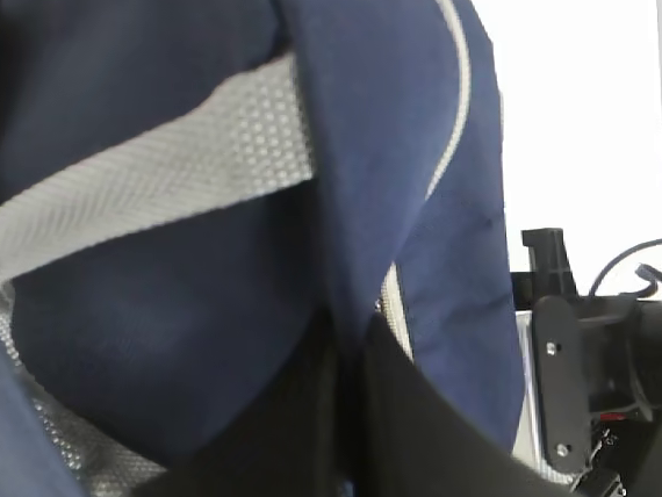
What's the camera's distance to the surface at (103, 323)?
0.12 metres
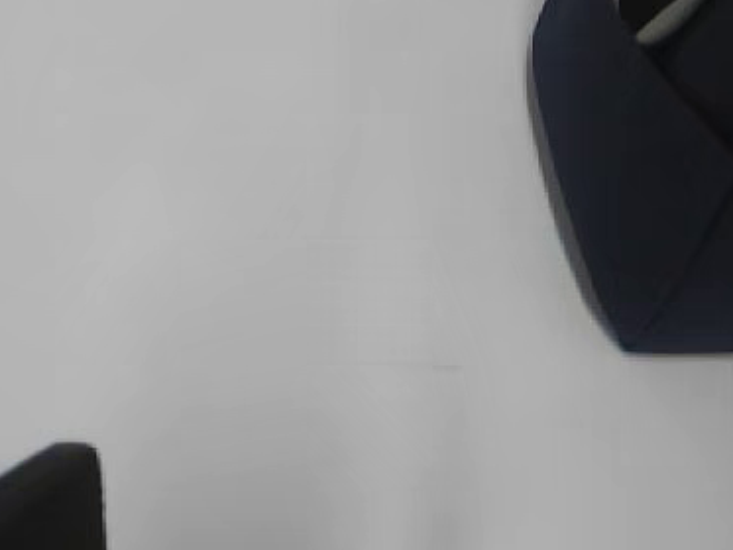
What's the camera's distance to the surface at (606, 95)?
0.35 metres
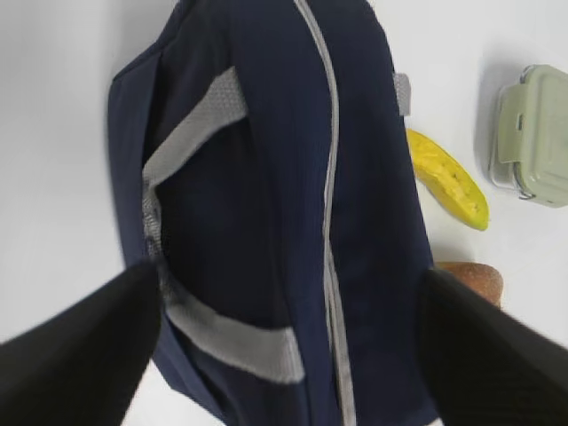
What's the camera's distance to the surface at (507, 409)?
0.08 metres
